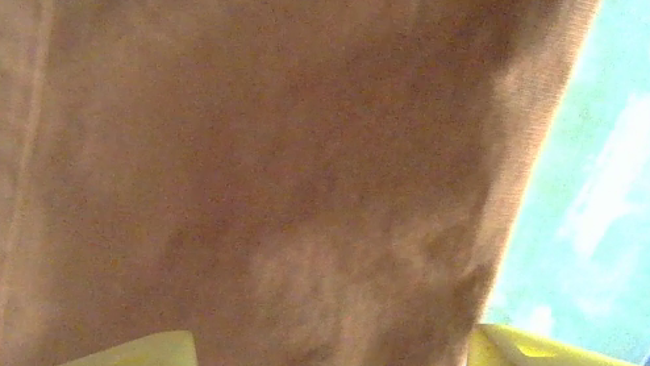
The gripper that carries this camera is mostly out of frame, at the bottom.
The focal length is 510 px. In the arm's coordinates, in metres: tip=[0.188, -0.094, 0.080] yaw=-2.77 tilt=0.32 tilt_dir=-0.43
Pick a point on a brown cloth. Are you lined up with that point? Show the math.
Brown cloth: at (280, 58)
Where the gripper would land: (380, 228)
Offset right in the image ~ -0.029 m
Offset up in the image ~ 0.051 m
Image right, in the arm's axes = (cos(yaw), sin(yaw)) = (cos(-2.77), sin(-2.77)) = (-0.932, -0.363)
Image up, in the arm's axes = (-sin(yaw), cos(yaw)) = (0.363, -0.932)
Move = offset right * image right + offset up * image up = -0.029 * (-0.932, -0.363) + 0.051 * (0.363, -0.932) = (0.046, -0.037) m
Target = tip + move = (0.188, -0.094) + (0.046, -0.037) = (0.234, -0.131) m
Distance to move = sqrt(0.046**2 + (-0.037)**2) = 0.059 m
Lined up (within 0.02 m)? 0.059 >= 0.02, so no
